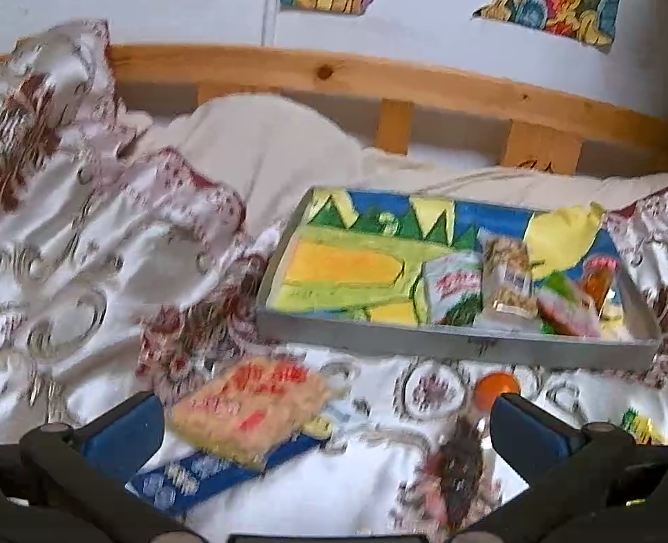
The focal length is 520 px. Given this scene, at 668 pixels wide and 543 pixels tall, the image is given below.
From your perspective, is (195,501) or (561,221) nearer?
(195,501)

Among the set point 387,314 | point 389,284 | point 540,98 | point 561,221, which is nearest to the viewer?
point 387,314

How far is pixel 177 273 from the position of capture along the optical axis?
45.2 centimetres

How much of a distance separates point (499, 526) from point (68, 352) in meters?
0.323

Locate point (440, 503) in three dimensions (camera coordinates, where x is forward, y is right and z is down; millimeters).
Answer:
(274, 63, 136)

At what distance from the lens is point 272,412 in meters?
0.309

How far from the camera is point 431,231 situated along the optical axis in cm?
58.9

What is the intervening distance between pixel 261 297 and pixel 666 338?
0.380 meters

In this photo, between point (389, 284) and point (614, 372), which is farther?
point (389, 284)

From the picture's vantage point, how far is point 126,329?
0.338 metres

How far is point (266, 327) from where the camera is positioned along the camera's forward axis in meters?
0.419

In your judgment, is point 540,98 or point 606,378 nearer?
point 606,378

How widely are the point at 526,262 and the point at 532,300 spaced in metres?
0.061

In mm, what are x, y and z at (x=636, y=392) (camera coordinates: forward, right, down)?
(352, 243, 96)

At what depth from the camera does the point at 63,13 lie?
2.248ft

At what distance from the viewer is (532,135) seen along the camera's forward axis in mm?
693

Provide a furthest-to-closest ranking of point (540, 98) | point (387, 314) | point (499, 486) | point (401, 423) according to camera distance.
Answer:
1. point (540, 98)
2. point (387, 314)
3. point (401, 423)
4. point (499, 486)

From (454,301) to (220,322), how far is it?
0.675 feet

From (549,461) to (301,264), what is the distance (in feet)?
1.433

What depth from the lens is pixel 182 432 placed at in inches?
11.59

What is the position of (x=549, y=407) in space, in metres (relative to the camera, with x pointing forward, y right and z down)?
(0.343, 0.158, 0.099)

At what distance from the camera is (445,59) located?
71.3 cm

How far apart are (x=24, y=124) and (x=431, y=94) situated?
0.516 metres
